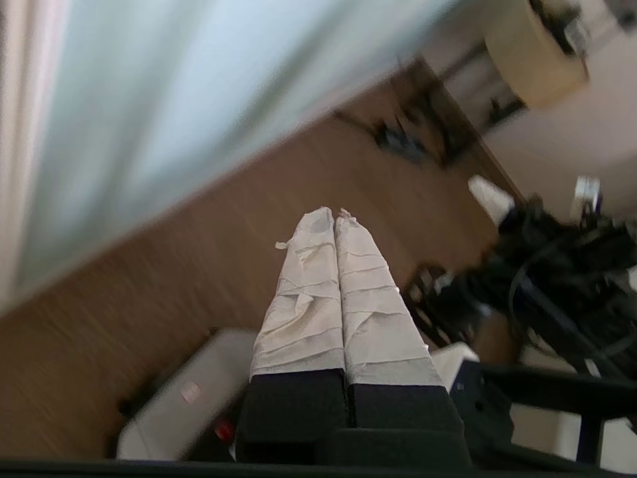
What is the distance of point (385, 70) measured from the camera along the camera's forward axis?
2047 mm

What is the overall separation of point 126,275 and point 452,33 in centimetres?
186.0

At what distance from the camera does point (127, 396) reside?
0.90 meters

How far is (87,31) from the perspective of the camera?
1.010 ft

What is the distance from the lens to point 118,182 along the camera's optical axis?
64.4cm

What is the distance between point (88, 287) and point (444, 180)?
5.188 ft

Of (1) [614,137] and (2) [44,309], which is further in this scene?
(1) [614,137]

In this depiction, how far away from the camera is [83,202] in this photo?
0.60 m

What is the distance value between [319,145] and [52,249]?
1.15m

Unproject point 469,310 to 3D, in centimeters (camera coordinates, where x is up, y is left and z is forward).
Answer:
(-11.9, -25.1, 73.6)

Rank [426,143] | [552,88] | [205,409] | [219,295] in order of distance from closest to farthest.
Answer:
[205,409], [219,295], [552,88], [426,143]

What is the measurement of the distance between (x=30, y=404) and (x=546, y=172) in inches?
90.02

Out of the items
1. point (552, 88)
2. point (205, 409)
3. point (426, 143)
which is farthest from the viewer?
point (426, 143)

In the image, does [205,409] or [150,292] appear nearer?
[205,409]

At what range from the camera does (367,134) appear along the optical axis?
1858mm

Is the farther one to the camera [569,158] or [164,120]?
[569,158]

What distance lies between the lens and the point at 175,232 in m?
1.14

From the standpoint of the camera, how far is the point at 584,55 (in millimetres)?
1818

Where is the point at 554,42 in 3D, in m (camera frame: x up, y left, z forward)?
(0.748, -0.897, 1.708)

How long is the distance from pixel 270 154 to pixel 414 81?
110.6 centimetres

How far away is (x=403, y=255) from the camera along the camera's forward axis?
1.65m

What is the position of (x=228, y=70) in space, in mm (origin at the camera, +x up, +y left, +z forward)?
(225, 120, 570)

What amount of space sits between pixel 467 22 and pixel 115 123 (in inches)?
78.21
